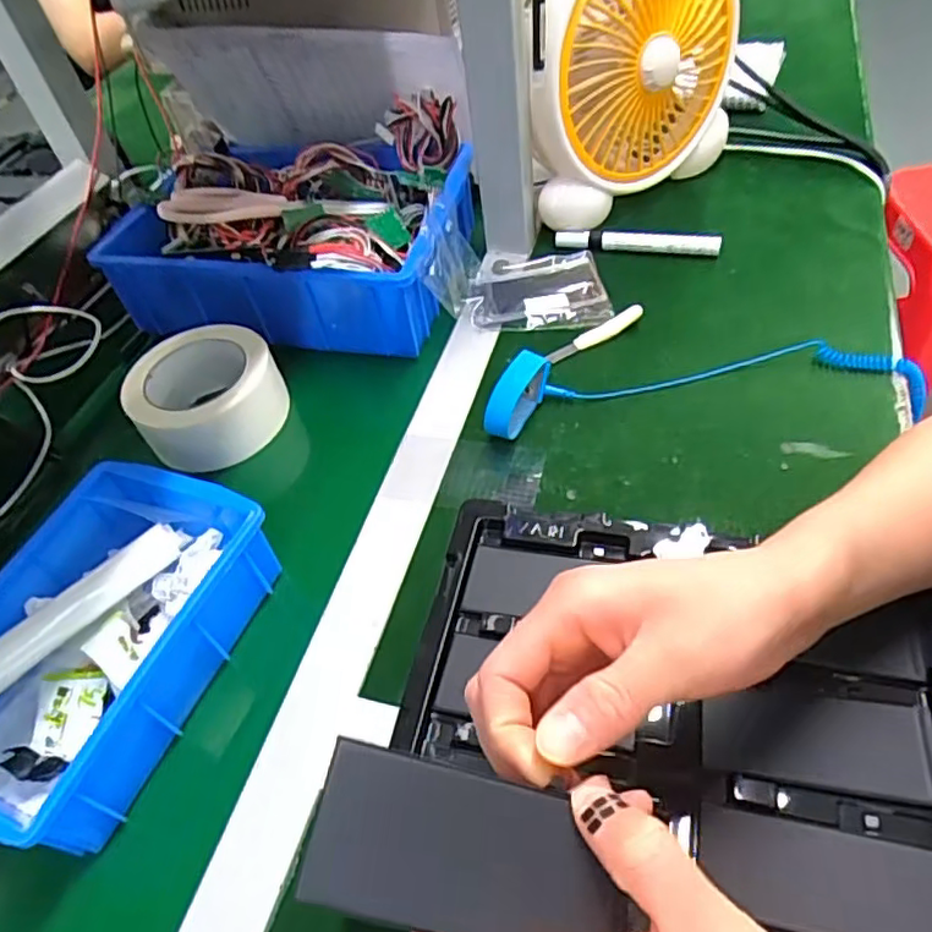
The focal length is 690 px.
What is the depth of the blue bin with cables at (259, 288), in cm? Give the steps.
Edge pixels: (89, 260), (470, 184)
Real size ≈ 34.1 cm
Apparent size = √((470 - 89)² + (260 - 184)²) = 389 px
Depth = focal length · real size / apparent size = 690 · 34.1 / 389 = 60.5 cm
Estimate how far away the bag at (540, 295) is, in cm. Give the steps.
Edge pixels: (467, 300), (605, 288)
Real size ≈ 11.9 cm
Apparent size = √((605 - 467)² + (300 - 288)²) = 139 px
Depth = focal length · real size / apparent size = 690 · 11.9 / 139 = 59.1 cm
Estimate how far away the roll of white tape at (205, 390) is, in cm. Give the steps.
Edge pixels: (136, 429), (275, 360)
Real size ≈ 11.9 cm
Apparent size = √((275 - 136)² + (429 - 360)²) = 155 px
Depth = focal length · real size / apparent size = 690 · 11.9 / 155 = 53.0 cm
